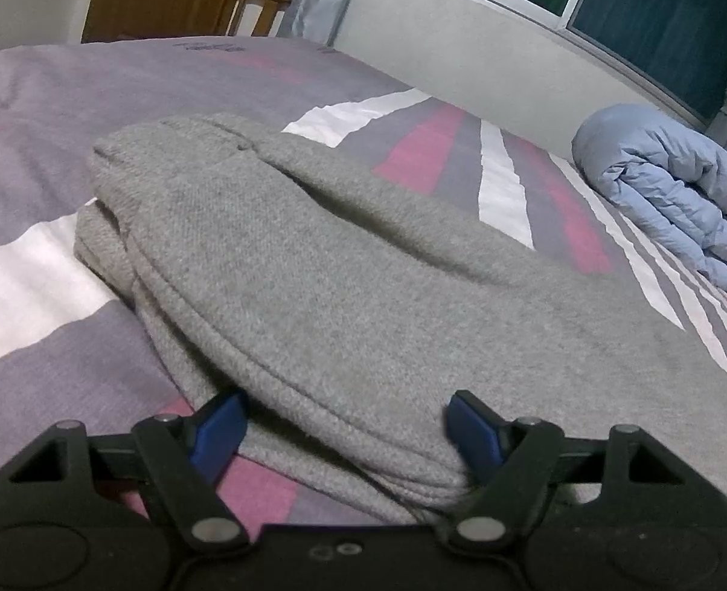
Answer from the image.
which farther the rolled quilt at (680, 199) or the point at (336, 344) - The rolled quilt at (680, 199).
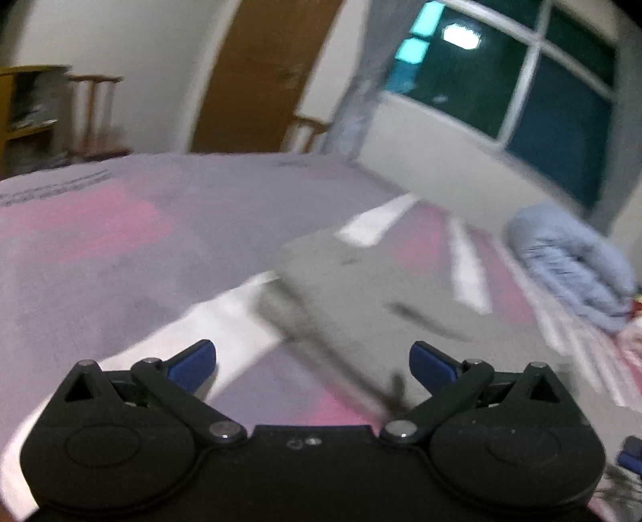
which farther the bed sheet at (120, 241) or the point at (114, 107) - The point at (114, 107).
